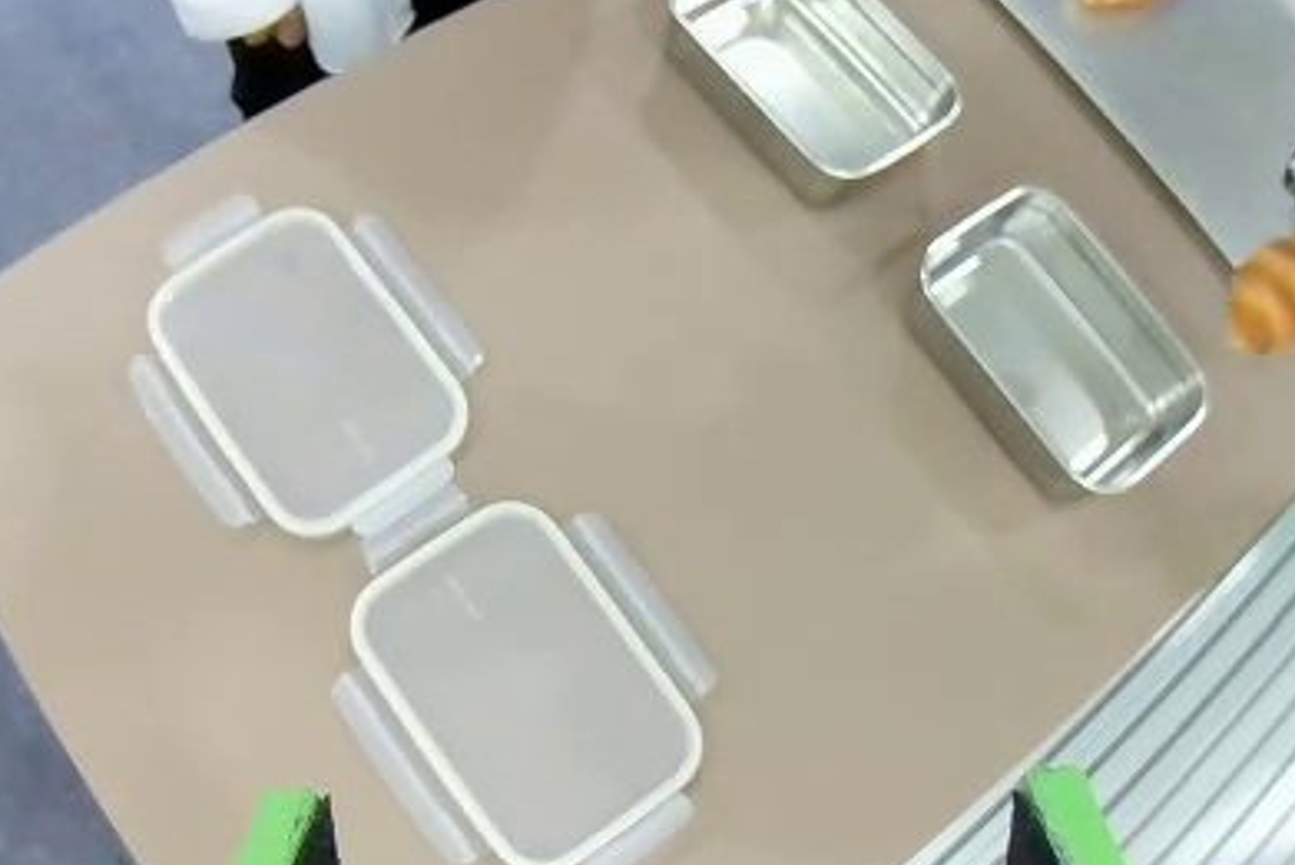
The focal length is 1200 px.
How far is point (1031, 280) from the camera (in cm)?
76.0
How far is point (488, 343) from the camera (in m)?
0.692
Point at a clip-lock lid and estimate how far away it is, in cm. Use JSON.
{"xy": [289, 346], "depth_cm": 66.8}
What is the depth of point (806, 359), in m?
0.723
